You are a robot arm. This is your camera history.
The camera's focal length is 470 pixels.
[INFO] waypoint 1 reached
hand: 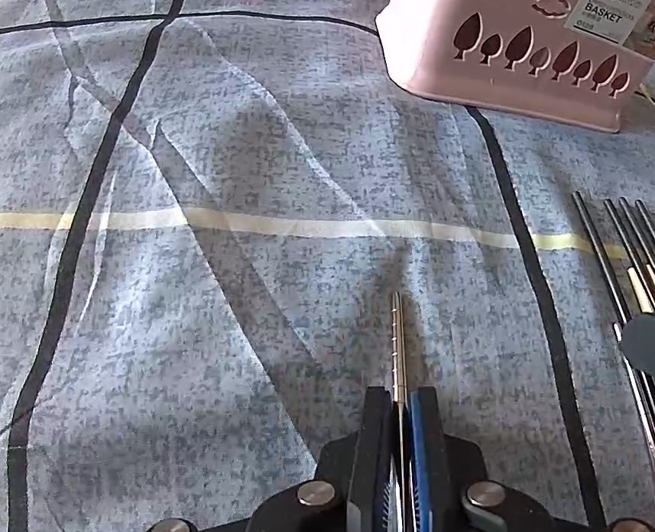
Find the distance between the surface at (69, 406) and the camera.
11.2 cm
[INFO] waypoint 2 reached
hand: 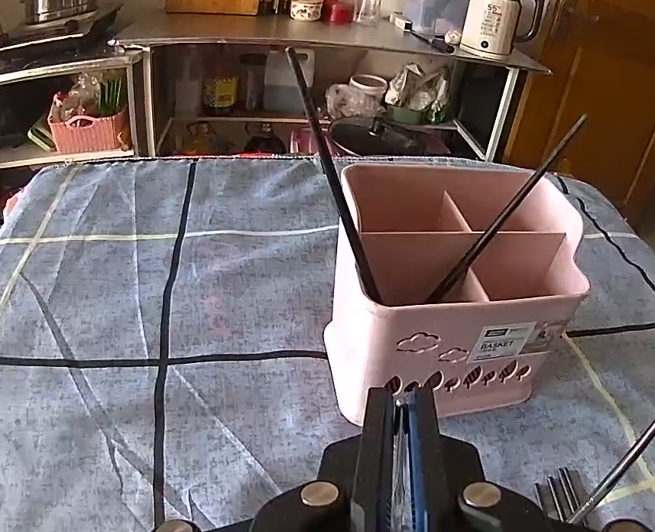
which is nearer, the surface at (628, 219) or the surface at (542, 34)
The surface at (542, 34)
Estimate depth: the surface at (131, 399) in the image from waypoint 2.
29.5 cm
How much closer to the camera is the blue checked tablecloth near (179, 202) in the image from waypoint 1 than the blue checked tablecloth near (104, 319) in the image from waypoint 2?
19.4 cm
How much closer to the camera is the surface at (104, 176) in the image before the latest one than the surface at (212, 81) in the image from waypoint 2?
124.9 cm
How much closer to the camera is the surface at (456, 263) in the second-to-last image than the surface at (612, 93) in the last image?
119.0 cm
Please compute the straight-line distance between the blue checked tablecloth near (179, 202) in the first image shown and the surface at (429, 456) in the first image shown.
11.5 cm
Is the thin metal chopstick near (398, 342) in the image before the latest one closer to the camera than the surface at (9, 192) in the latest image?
Yes
